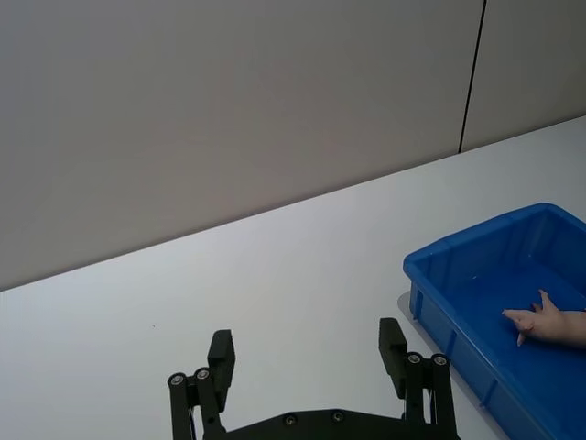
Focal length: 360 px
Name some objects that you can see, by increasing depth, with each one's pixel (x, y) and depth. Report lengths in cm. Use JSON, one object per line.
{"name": "pink toy pig", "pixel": [547, 323], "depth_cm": 30.6}
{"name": "blue plastic bin", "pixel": [462, 282], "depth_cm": 37.6}

